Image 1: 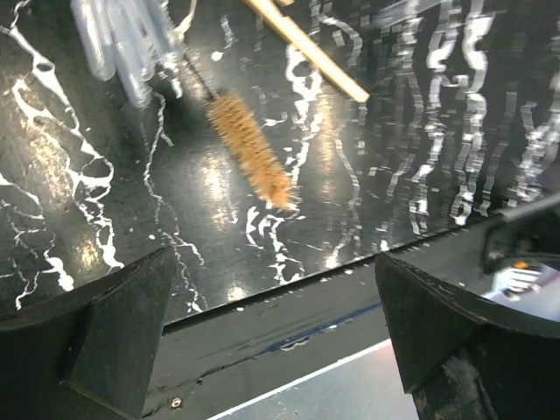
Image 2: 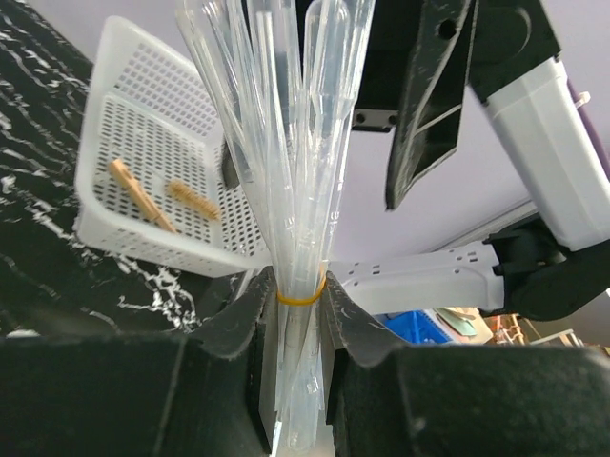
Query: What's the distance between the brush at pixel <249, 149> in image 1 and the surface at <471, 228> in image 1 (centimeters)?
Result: 29.7 centimeters
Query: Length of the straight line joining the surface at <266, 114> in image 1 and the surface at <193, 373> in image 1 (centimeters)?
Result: 23.7 centimeters
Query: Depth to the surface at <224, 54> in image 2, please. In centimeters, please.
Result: 8.8 centimeters
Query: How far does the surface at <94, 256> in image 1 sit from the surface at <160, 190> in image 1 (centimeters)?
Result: 6.6 centimeters
